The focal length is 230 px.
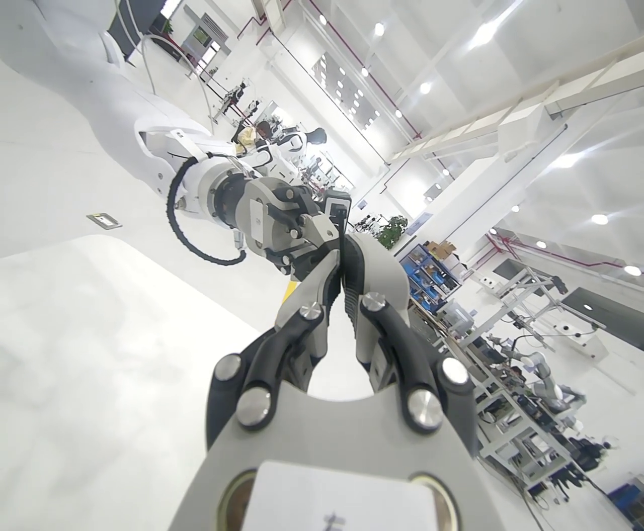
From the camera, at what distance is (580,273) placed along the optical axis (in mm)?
9607

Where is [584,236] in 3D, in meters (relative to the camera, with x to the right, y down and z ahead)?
(8.789, -0.425, 8.102)

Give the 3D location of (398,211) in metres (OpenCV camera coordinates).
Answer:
(2.751, -1.769, 10.765)

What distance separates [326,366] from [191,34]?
11.864 m

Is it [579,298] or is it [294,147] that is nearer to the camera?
[294,147]

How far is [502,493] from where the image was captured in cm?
253.3

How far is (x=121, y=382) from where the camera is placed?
1.132 feet

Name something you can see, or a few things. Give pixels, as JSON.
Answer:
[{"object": "zip tie", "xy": [342, 228]}]

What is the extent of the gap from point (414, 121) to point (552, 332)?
1097.3cm

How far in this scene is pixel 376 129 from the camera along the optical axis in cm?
1071.2

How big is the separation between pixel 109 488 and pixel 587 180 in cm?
995.5

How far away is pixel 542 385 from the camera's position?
2.829 metres

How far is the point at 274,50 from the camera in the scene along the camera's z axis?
933.1 centimetres

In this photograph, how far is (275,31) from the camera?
917.0 centimetres

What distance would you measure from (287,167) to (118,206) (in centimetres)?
163.4

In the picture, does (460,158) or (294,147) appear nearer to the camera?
(294,147)

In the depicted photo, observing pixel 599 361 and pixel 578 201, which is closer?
pixel 578 201

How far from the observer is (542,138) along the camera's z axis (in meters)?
5.245
